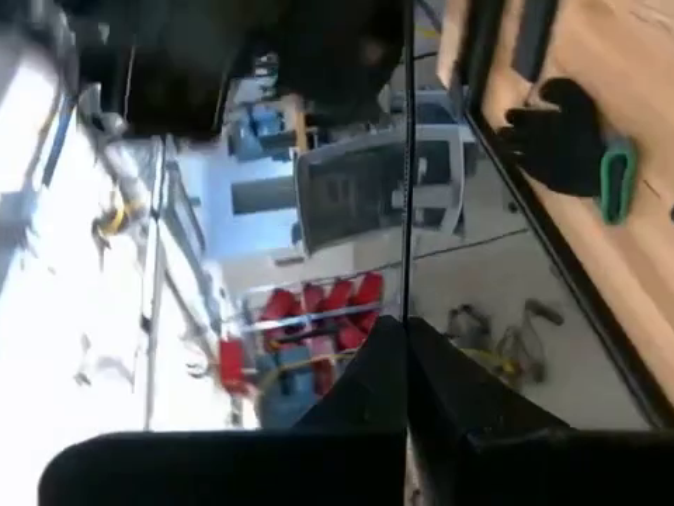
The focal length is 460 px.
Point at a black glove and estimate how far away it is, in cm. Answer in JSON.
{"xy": [553, 138], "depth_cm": 48.1}
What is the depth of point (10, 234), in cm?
289.8
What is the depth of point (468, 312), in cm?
301.7
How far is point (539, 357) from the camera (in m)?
2.290
